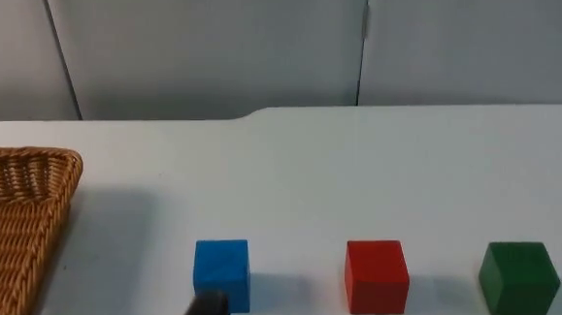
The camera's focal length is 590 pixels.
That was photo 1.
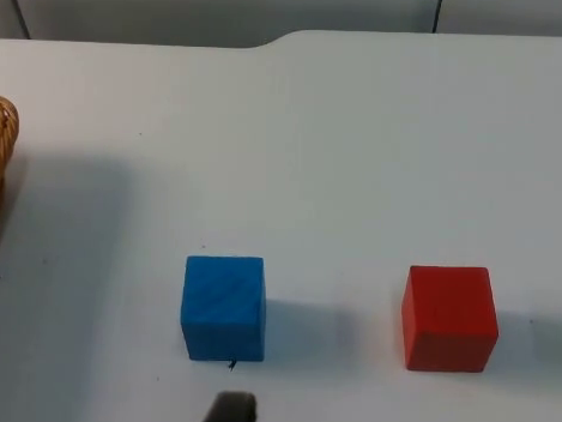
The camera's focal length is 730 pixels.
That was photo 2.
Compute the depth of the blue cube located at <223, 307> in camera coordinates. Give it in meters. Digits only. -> 0.423
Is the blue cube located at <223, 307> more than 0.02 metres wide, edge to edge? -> Yes.
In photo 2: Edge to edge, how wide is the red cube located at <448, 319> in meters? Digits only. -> 0.058
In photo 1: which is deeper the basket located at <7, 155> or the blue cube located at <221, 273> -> basket
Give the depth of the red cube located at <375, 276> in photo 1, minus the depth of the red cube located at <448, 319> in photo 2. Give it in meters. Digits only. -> 0.082
